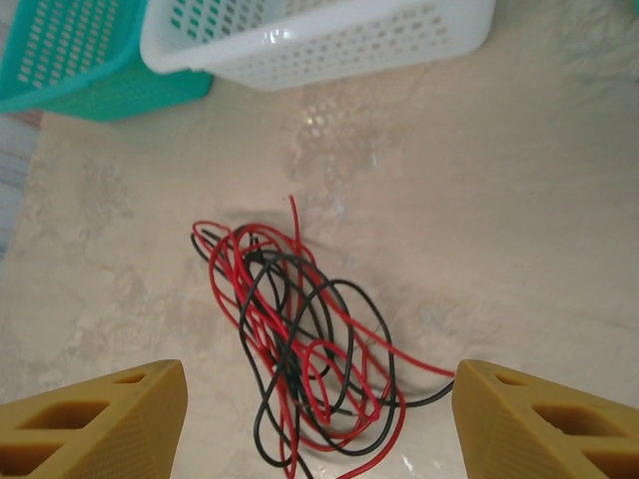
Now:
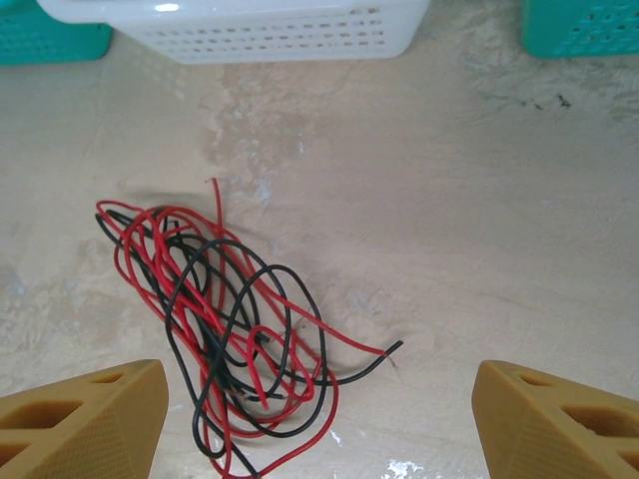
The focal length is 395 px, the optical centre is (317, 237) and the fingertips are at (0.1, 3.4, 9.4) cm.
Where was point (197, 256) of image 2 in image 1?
[268, 270]
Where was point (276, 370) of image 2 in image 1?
[345, 386]
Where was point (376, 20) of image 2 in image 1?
[435, 19]
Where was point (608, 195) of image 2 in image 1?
out of view
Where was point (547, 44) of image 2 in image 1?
out of view
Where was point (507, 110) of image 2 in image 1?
[616, 92]
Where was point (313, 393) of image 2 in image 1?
[379, 413]
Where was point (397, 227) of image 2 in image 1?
[476, 237]
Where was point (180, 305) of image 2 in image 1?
[252, 316]
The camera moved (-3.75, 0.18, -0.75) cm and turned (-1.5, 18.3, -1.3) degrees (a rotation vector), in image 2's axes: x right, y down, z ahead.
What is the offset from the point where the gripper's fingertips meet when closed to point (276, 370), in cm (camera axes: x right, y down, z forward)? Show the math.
In image 1: (345, 386)
Lens distortion: small
Without the rotation = (345, 386) rotated by (1.5, -18.3, 1.3) degrees = (214, 378)
Shift in x = 214 - 276 = -62 px
Pixels from centre = 214 - 317 = -103 px
Depth = (focal length * move right - pixels from centre * move ahead) / shift = (395 * (-3.75) - (-103) * (-0.75)) / (-62) = (-1481.25 - 77.25) / (-62) = -1558.5 / (-62) = 25.1 cm
Right of the camera = (x - centre x) * depth / focal length = (276 - 317) * 25.1 / 395 = -2.6 cm
Down from the camera = (y - centre y) * depth / focal length = (370 - 237) * 25.1 / 395 = 8.5 cm
Offset = (right, down, depth) - fingertips = (-2.6, 8.5, 25.1) - (0.1, 3.4, 9.4) = (-2.7, 5.1, 15.7) cm
Would closing now pinch that exact spot? no
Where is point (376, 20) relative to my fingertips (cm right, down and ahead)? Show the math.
In image 1: (435, 19)
Lens distortion: small
Without the rotation = (435, 19) rotated by (1.5, -18.3, 1.3) degrees = (311, 16)
Shift in x = 311 - 376 = -65 px
Pixels from centre = 311 - 317 = -6 px
Depth = (focal length * move right - pixels from centre * move ahead) / shift = (395 * (-3.75) - (-6) * (-0.75)) / (-65) = (-1481.25 - 4.5) / (-65) = -1485.75 / (-65) = 22.9 cm
Right of the camera = (x - centre x) * depth / focal length = (376 - 317) * 22.9 / 395 = 3.4 cm
Down from the camera = (y - centre y) * depth / focal length = (20 - 237) * 22.9 / 395 = -12.6 cm
Offset = (right, down, depth) - fingertips = (3.4, -12.6, 22.9) - (0.1, 3.4, 9.4) = (3.3, -16.0, 13.5) cm
Would closing now pinch that exact spot? no
